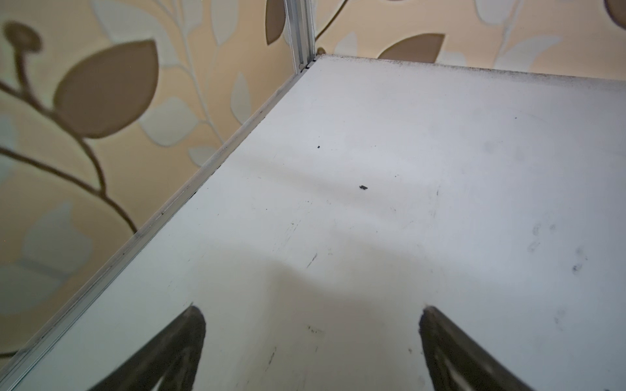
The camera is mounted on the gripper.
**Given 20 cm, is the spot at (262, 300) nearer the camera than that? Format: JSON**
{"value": true}

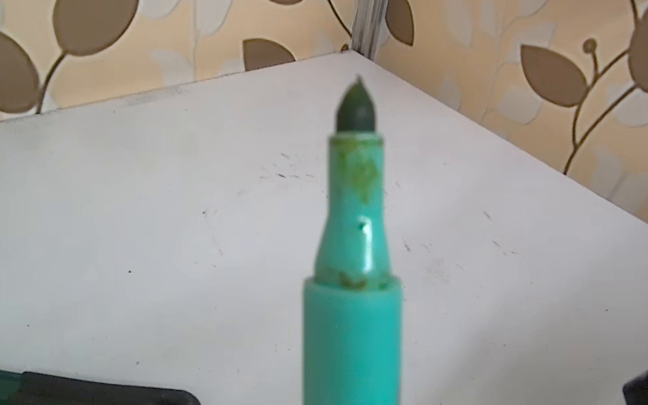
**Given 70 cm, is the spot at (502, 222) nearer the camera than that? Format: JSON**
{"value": true}

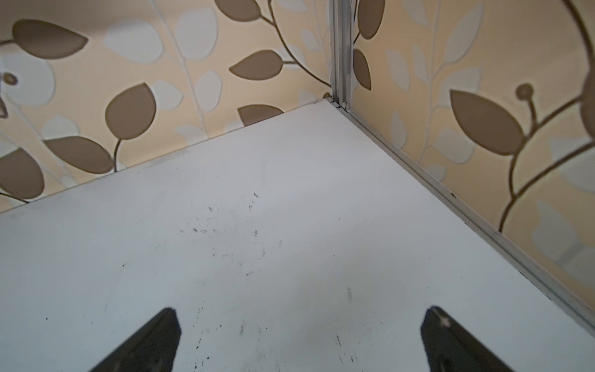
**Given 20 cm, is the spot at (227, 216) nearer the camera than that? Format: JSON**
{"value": false}

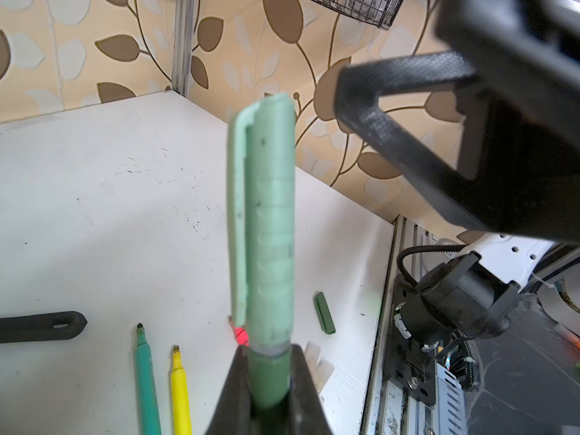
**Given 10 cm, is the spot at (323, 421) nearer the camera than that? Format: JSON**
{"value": true}

